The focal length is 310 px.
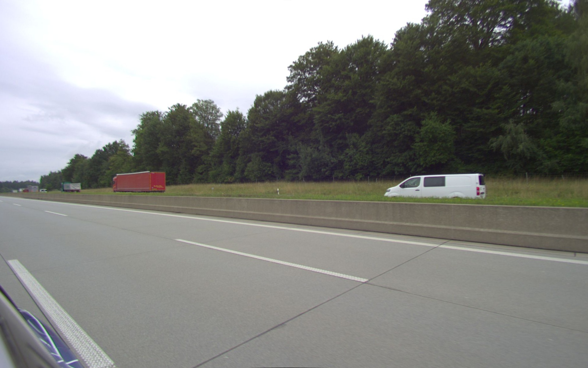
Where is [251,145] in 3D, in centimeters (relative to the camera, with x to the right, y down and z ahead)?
(-797, -771, 6494)

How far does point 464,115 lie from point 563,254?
3598cm

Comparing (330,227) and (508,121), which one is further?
(508,121)

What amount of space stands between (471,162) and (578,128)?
1087 cm

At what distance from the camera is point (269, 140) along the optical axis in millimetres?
61768

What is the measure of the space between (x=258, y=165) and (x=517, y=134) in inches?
1698

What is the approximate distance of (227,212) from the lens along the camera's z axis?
1533cm

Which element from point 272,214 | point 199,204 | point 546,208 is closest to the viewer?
point 546,208

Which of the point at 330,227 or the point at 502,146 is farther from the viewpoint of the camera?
the point at 502,146

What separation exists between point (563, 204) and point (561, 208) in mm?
315

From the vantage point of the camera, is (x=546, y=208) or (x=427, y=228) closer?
(x=546, y=208)

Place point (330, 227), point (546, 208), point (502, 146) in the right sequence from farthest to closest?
point (502, 146), point (330, 227), point (546, 208)

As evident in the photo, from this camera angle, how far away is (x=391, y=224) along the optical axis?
31.4ft

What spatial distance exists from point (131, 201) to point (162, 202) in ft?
17.3

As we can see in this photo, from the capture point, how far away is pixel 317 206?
1159 cm

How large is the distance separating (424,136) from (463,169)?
589cm

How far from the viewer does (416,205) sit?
30.1 feet

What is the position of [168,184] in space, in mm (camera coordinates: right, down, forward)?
(-19392, 221, 48954)

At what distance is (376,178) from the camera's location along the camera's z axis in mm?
46059

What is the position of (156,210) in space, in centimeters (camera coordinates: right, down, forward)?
(-902, 181, 2067)

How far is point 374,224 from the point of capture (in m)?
9.95

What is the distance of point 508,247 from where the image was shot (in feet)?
23.7

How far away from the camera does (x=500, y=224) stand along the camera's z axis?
7.72 metres
